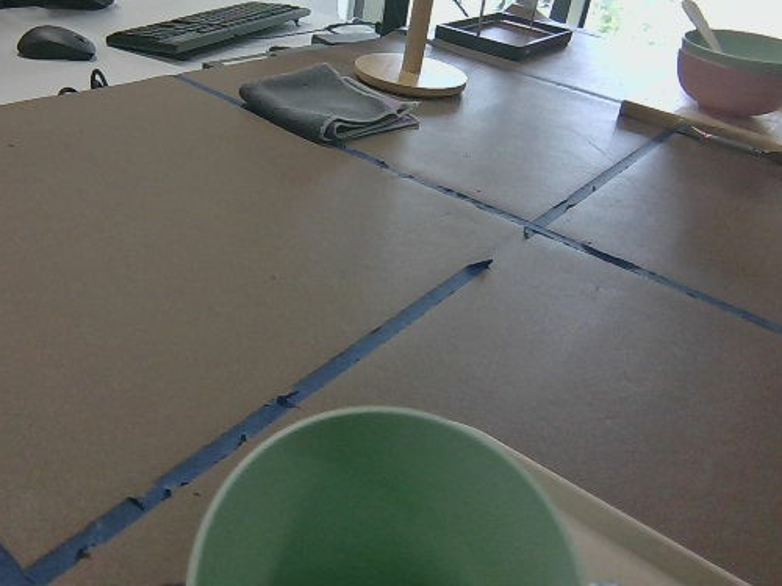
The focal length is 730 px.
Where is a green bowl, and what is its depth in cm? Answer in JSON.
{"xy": [373, 496], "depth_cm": 22.1}
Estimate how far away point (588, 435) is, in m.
0.329
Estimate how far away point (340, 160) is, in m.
0.581
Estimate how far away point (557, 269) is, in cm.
46.4
